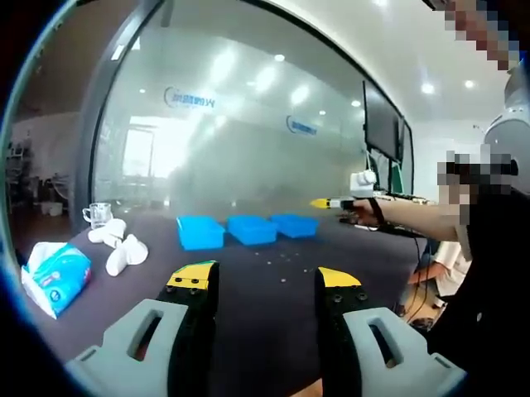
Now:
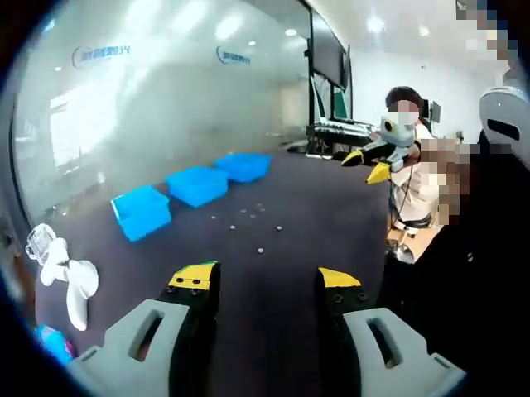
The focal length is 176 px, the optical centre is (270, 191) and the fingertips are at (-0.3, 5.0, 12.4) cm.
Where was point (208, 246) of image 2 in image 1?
[244, 271]
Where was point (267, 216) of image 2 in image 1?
[300, 261]
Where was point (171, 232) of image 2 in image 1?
[219, 254]
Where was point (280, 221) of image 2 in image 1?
[309, 266]
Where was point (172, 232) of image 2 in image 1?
[220, 254]
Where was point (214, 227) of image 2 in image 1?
[254, 260]
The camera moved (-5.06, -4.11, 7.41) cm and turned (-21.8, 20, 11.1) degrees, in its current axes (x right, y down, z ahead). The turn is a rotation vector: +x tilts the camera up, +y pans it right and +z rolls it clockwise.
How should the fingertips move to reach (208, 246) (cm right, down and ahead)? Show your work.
Match in image 1: (244, 271)
Lens distortion: small
With the camera's turn undone = (244, 271) rotated by (21.8, -20, -11.1) degrees = (191, 212)
Parallax in y = 212 - 246 = -34 px
Pixels from centre = 212 - 191 = 21 px
Depth = (focal length * move down - pixels from centre * move ahead) / parallax = (176 * (-4.11) - 21 * 7.41) / (-34) = (-723.36 - 155.61) / (-34) = -878.97 / (-34) = 25.9 cm
Right of the camera: about -9.9 cm
Down from the camera: about 8.8 cm
Offset = (right, down, depth) - fingertips = (-9.9, 8.8, 25.9) - (-0.3, 5.0, 12.4) = (-9.6, 3.8, 13.5) cm
Would the fingertips close on that exact spot? no
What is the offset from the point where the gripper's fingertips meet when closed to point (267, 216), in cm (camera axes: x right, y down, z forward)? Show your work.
Match in image 1: (300, 261)
Lens distortion: too large to triangulate
Depth: about 35.0 cm
Right of the camera = (x - centre x) * depth / focal length = (267 - 270) * 35.0 / 176 = -0.6 cm
Down from the camera = (y - centre y) * depth / focal length = (216 - 191) * 35.0 / 176 = 5.0 cm
Offset = (right, down, depth) - fingertips = (-0.6, 5.0, 35.0) - (-0.3, 5.0, 12.4) = (-0.3, 0.0, 22.6) cm
Would the fingertips close on that exact spot? no
